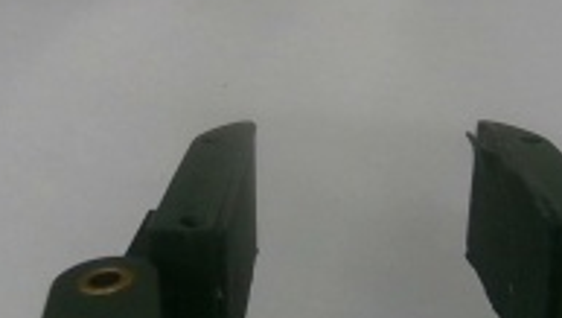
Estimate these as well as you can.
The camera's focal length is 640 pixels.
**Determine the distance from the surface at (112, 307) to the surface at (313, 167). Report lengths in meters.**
0.101 meters

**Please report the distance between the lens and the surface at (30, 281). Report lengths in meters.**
0.150 meters

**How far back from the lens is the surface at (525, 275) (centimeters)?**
7.8 centimeters

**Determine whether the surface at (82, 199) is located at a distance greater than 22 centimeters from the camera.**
no

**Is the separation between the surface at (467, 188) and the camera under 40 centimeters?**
yes

